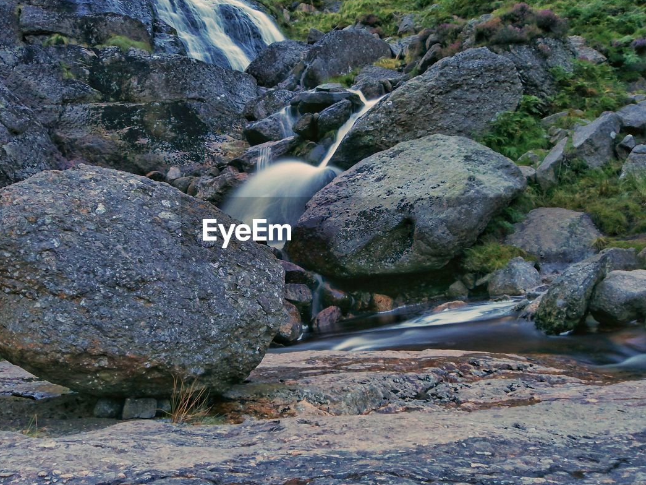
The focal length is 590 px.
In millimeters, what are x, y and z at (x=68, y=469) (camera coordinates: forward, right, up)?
(2791, -1208, -1074)

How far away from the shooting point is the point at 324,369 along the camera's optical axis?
6.72 meters

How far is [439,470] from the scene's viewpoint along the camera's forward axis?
280 cm

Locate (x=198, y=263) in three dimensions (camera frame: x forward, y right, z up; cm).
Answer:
(498, -105, -18)

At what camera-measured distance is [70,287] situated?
4344mm

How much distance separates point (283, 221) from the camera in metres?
15.0

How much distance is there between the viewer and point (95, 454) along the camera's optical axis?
120 inches

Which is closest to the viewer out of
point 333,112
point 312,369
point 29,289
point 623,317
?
point 29,289

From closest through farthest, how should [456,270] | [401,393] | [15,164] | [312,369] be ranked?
1. [401,393]
2. [312,369]
3. [15,164]
4. [456,270]

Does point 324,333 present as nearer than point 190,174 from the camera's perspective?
Yes

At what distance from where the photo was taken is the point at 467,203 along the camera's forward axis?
12.0 m

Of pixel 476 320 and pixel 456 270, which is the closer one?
pixel 476 320

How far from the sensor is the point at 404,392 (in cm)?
554

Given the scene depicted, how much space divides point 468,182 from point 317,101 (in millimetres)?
7661

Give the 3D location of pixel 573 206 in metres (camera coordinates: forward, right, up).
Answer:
(13.13, 5.46, 0.79)

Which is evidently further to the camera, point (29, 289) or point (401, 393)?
point (401, 393)

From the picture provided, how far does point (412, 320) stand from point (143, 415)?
6.68m

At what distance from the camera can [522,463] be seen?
2.95 meters

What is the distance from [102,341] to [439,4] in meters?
28.2

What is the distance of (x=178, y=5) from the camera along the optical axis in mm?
27835

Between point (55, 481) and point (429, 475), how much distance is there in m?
1.69

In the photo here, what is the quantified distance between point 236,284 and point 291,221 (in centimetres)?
986

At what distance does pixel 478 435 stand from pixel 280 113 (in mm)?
16648
